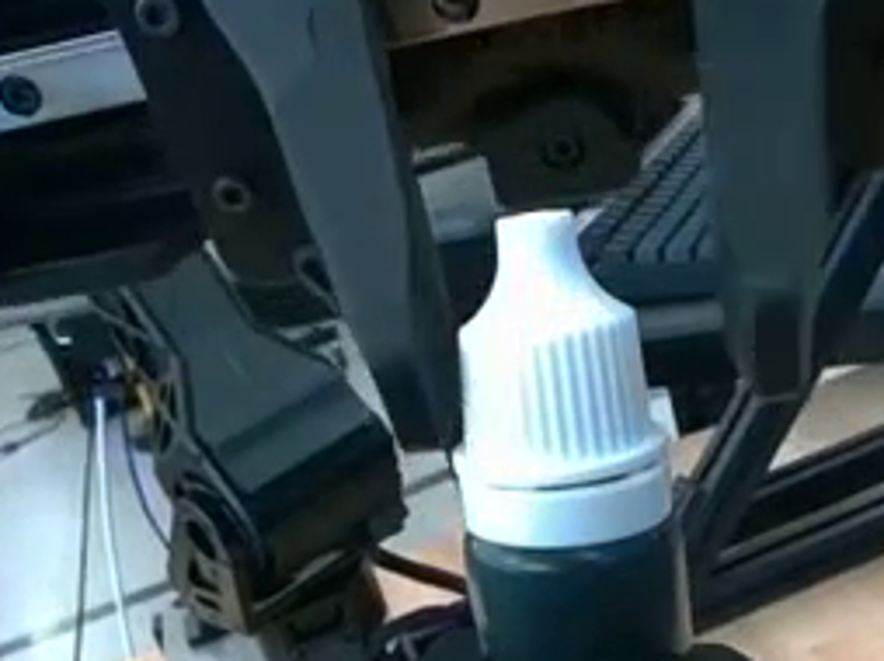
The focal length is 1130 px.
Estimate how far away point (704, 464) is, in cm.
47.2
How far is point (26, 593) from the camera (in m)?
2.84
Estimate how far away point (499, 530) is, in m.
0.09
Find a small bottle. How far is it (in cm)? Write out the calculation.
Location: (565, 443)
Endpoints: (465, 519), (669, 496)
Size in the image = sqrt((669 - 465)^2 + (519 - 496)^2) = 205 px
Physical size: about 1.6 cm
Depth = focal length * physical size / size in the image = 1130 * 1.6 / 205 = 8.8 cm
